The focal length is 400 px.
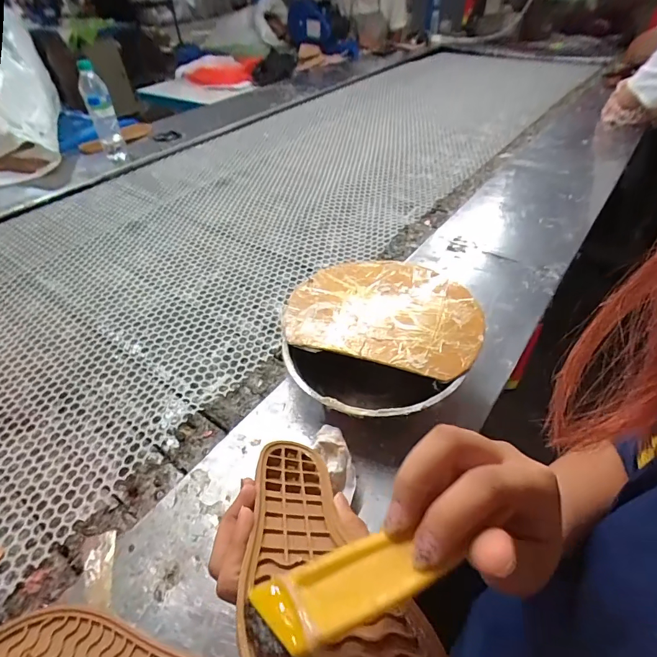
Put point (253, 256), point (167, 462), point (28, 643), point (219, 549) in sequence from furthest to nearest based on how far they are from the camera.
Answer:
point (253, 256) > point (167, 462) > point (28, 643) > point (219, 549)

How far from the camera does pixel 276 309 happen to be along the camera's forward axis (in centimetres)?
65.0

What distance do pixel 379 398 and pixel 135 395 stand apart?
327 mm

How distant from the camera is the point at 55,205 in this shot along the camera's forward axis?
3.034ft

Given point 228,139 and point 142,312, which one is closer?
point 142,312

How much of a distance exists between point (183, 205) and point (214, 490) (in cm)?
70.7

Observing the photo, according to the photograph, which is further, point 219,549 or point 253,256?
point 253,256

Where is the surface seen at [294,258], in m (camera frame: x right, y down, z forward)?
(-0.064, -0.130, 0.748)

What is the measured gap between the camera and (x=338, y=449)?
0.41 metres

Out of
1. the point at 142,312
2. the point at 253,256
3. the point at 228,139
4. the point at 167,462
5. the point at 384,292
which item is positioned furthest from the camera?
the point at 228,139

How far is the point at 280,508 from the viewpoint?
270 mm

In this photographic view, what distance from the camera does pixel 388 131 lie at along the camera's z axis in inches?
52.18

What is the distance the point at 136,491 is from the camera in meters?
0.45

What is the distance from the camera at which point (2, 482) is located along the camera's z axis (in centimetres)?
46.2

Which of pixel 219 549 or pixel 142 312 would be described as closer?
pixel 219 549

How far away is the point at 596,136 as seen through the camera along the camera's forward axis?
43.61 inches

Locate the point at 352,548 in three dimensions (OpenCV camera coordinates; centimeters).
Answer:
(1.1, 10.2, 18.7)

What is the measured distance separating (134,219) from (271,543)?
32.97 inches

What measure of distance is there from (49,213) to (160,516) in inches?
32.13

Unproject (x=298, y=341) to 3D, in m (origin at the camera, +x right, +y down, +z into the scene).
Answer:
(-0.036, 0.016, 0.480)

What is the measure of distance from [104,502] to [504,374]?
19.77 inches

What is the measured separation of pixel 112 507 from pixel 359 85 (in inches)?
57.30

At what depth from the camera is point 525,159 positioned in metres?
1.01
